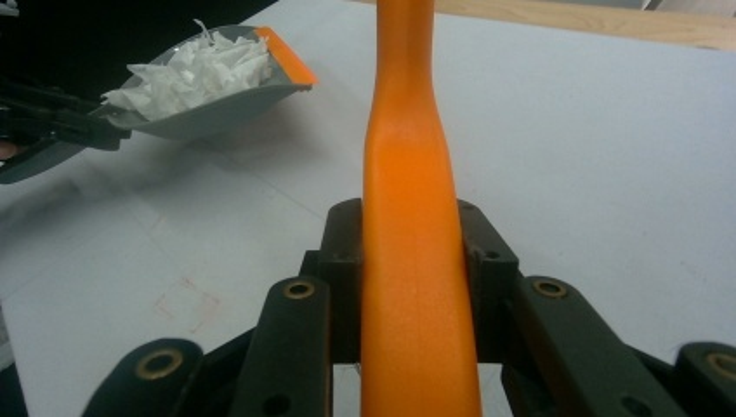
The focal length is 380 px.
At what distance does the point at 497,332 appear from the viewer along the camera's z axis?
0.079m

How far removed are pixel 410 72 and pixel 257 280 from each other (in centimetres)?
17.7

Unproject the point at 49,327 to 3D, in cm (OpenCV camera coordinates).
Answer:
(-21.6, 8.1, 25.5)

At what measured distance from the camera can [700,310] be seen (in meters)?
0.178

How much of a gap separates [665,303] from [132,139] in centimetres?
46.5

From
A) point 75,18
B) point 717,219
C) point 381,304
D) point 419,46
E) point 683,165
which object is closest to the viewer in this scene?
point 381,304

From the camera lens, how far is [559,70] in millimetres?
325

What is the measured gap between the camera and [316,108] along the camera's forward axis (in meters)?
0.366

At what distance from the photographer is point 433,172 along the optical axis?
96 millimetres

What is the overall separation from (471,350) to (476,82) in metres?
0.312

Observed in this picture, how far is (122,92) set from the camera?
304 millimetres

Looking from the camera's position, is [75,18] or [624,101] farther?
[75,18]

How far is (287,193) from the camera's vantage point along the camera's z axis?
0.964 ft

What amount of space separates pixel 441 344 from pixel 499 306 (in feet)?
0.049

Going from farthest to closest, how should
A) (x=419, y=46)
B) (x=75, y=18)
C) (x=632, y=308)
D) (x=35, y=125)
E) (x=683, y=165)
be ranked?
(x=75, y=18), (x=35, y=125), (x=683, y=165), (x=632, y=308), (x=419, y=46)

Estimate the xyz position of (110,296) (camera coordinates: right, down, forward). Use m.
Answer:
(-0.180, 0.062, 0.262)

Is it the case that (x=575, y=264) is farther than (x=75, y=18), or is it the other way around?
(x=75, y=18)

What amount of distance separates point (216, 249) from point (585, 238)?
240 mm

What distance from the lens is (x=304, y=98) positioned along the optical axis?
383 mm

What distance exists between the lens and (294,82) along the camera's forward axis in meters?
0.274

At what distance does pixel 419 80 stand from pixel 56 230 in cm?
35.7

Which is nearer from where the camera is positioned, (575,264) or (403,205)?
(403,205)

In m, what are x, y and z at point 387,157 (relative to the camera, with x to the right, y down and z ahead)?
(0.006, -0.014, 0.101)
